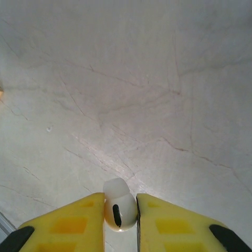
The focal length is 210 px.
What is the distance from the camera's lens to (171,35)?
0.641 feet

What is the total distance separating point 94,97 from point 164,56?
0.282ft

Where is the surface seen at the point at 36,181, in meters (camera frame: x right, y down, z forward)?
(-0.119, 0.074, 0.270)

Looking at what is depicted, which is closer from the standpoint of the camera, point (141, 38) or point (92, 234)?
point (92, 234)

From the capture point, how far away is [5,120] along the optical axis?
11.02 inches

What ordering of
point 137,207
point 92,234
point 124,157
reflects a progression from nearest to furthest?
1. point 92,234
2. point 137,207
3. point 124,157

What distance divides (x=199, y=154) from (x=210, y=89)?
6.1cm

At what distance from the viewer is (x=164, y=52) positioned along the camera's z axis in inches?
7.83

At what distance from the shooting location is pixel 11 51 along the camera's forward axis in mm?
265

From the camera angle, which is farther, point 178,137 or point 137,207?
point 178,137

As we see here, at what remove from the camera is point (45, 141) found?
0.850ft

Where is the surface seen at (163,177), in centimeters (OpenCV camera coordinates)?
(3.8, 5.2, 21.0)

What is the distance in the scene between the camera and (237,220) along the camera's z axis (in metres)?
0.190

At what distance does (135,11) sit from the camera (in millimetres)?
205

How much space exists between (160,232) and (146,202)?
1.9 centimetres

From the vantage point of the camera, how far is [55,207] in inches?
10.34

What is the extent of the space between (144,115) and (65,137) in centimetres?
10.2
